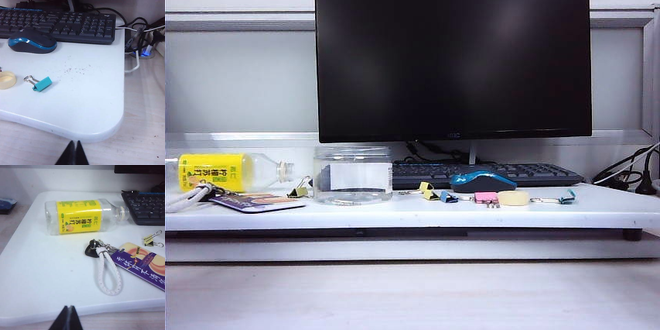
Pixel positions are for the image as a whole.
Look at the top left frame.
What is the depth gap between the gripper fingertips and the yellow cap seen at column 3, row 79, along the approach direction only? 15 centimetres
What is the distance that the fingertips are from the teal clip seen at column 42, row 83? 15 centimetres
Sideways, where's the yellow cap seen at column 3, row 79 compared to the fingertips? left by 13 centimetres
